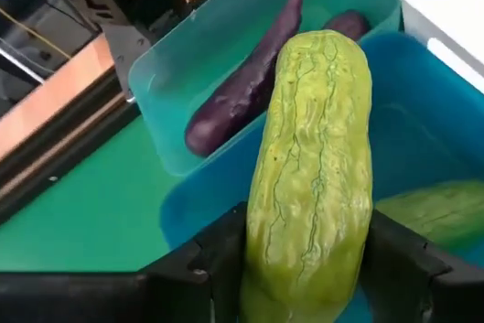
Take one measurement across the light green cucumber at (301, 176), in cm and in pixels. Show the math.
Actual size ≈ 3.5 cm
Edges: (254, 173), (371, 182)
Apparent size = √((371 − 254)² + (182 − 173)²) = 117 px
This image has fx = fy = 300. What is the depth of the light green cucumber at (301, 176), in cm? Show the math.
Distance from the camera = focal length × actual size / apparent size = 300 × 3.5 / 117 = 9.0 cm
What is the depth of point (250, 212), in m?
0.086
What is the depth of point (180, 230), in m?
0.187
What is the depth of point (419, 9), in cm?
17.2
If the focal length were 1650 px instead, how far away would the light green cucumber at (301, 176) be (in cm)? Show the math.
Distance from the camera = focal length × actual size / apparent size = 1650 × 3.5 / 117 = 49.4 cm
